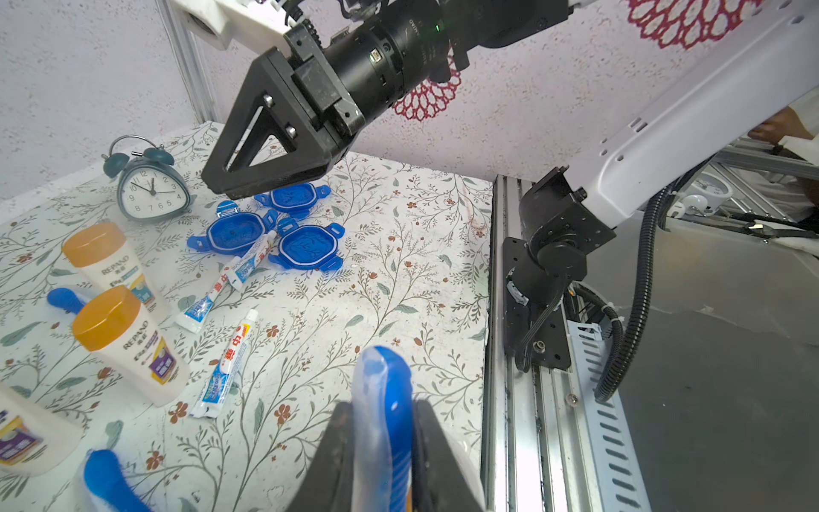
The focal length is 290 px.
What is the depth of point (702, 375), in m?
0.326
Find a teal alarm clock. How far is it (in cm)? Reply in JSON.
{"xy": [152, 189], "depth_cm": 41.1}
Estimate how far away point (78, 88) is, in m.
0.495
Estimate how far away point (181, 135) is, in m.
0.639
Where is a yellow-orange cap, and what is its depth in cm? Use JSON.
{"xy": [106, 317], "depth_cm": 19.9}
